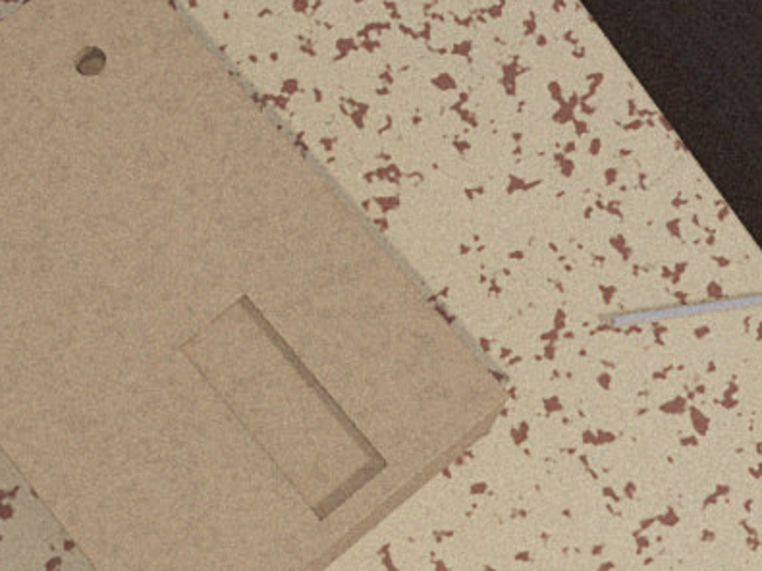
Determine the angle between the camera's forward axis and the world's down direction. 16°
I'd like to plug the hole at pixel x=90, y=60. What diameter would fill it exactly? 0.9 cm
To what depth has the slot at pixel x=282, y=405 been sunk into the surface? 0.3 cm
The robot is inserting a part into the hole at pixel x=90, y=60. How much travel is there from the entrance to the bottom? 0.8 cm
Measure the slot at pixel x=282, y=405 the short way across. 2.1 cm
